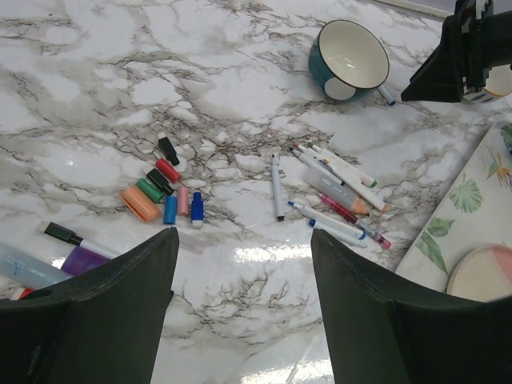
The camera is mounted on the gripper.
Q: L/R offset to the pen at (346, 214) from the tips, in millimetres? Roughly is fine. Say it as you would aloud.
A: one hundred twenty-one millimetres right
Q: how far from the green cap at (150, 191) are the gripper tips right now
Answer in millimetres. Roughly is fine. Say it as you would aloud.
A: two hundred nineteen millimetres
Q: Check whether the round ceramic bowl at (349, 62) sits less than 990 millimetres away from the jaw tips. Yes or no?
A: yes
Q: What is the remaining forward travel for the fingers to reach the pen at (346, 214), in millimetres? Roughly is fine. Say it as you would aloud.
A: one hundred sixty-three millimetres
